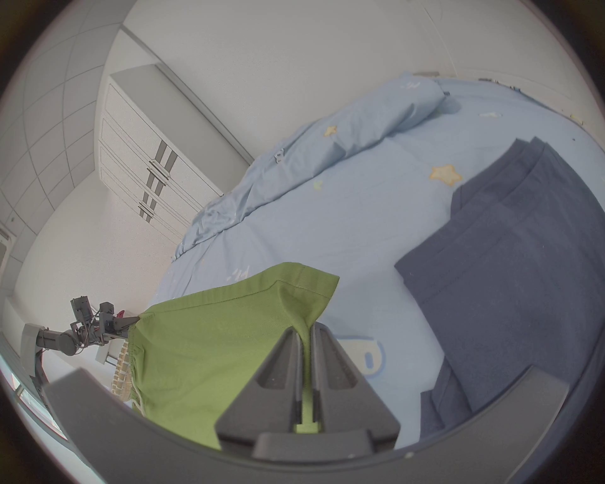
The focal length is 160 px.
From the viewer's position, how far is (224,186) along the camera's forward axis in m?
1.171

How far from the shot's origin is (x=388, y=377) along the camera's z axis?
8.0 centimetres

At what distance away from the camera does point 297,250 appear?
0.221 meters

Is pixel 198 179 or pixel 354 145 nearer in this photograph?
pixel 354 145

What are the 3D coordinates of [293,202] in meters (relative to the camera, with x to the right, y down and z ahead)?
(-0.016, -0.081, 0.331)

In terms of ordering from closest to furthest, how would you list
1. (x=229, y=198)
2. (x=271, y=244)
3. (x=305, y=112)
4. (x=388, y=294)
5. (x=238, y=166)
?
(x=388, y=294) → (x=271, y=244) → (x=229, y=198) → (x=305, y=112) → (x=238, y=166)

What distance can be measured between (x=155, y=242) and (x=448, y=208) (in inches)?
106.50

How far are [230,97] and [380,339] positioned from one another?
1656 millimetres

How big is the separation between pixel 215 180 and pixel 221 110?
2.162 ft

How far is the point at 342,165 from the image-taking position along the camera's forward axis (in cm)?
30.8

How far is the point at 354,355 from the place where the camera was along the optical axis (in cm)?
10.3

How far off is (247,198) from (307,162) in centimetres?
22.0

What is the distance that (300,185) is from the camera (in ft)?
1.223

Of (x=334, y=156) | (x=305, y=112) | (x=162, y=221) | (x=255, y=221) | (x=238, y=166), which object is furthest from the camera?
(x=162, y=221)

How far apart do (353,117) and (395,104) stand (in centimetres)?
9.3

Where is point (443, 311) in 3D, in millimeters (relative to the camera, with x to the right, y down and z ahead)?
(91, 44, 78)

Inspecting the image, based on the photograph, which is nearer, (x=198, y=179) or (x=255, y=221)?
(x=255, y=221)

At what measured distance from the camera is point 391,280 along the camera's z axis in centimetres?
12.2

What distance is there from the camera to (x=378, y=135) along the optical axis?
0.269 meters

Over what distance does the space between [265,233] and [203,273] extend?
239 mm

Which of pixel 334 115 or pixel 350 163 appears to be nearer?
pixel 350 163

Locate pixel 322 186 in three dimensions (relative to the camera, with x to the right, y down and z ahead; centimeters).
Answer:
(4.0, -10.5, 30.0)

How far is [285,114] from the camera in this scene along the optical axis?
107.4cm
